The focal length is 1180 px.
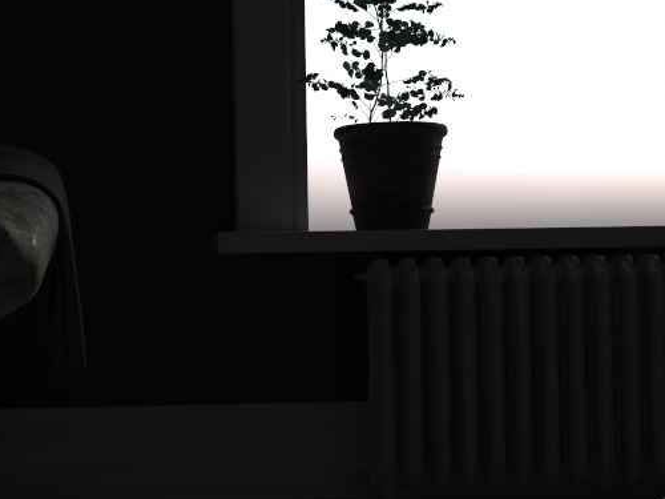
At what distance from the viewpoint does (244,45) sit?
3.91m

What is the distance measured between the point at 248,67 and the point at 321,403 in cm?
117

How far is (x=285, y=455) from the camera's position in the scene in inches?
159

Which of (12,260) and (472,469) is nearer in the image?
(12,260)

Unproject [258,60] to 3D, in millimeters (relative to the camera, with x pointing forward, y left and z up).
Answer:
(3919, 246, 628)

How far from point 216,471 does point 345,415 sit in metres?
0.48

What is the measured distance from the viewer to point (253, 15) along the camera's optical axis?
392 centimetres

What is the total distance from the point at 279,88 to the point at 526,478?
1482 millimetres

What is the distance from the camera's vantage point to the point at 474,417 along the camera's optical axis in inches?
149

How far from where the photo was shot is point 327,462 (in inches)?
160

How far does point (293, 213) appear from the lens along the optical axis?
3.98 meters

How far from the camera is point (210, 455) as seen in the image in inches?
158

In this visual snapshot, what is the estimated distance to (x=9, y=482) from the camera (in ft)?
12.7

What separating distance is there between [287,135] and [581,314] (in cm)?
110

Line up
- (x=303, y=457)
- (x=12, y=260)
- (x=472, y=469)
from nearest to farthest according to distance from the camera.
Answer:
(x=12, y=260) < (x=472, y=469) < (x=303, y=457)

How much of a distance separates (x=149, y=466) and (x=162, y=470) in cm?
5

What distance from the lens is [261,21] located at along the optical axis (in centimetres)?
392

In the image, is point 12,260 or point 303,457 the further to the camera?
point 303,457

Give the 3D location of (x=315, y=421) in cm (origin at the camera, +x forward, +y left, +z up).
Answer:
(406, 6, -59)

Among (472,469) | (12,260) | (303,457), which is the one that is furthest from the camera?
(303,457)

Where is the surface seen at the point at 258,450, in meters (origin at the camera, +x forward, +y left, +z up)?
(4.03, 0.25, -0.69)

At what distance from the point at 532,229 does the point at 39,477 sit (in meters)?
1.83
